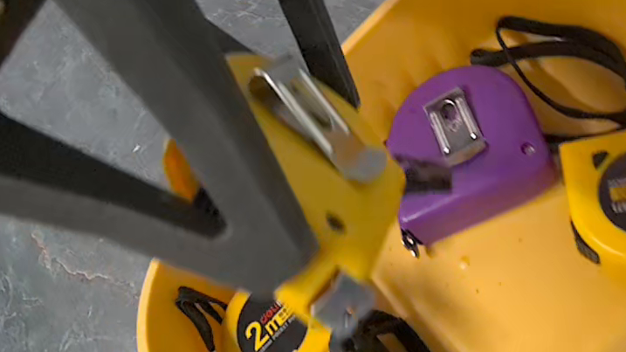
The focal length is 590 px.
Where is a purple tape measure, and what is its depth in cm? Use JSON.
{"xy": [464, 124], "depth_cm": 26.5}
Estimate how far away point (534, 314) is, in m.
0.248
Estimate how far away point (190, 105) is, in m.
0.089
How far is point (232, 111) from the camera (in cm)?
9.4
